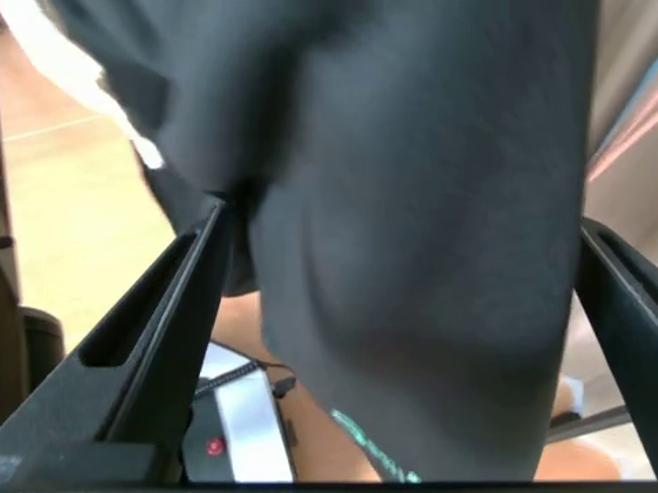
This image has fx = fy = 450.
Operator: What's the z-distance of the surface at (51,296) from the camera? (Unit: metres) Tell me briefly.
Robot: I'd estimate 1.29 meters.
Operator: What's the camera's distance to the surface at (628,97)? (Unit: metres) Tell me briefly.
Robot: Its depth is about 0.60 meters.
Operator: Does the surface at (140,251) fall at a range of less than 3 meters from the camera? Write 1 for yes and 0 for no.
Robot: 1
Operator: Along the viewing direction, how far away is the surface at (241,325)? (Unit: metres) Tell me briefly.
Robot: That's 1.26 meters.
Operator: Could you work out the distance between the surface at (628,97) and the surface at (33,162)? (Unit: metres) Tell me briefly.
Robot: I'd say 1.67 meters.
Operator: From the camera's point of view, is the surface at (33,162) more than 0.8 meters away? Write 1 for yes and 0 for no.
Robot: 1
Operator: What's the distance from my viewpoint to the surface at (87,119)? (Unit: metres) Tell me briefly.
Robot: The camera is 1.60 meters from the surface at (87,119).
